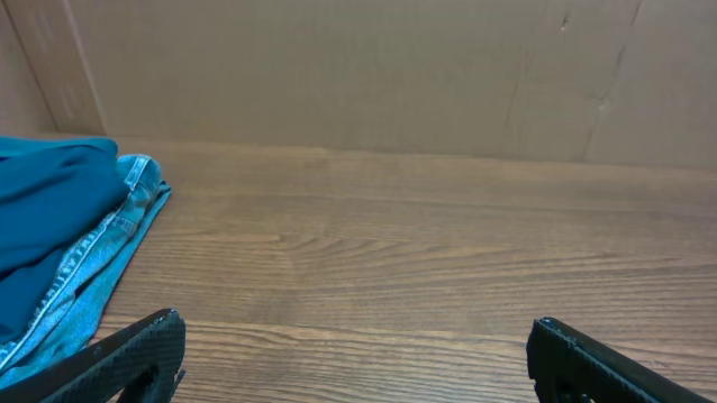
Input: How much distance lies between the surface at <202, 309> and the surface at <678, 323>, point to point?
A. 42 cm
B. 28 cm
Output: A
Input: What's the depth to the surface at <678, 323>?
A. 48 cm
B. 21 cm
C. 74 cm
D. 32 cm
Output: D
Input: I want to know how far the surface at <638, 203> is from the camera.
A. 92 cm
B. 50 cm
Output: B
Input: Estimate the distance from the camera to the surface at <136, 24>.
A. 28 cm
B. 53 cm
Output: B
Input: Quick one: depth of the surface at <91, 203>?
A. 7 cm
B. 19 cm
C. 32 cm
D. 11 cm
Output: C
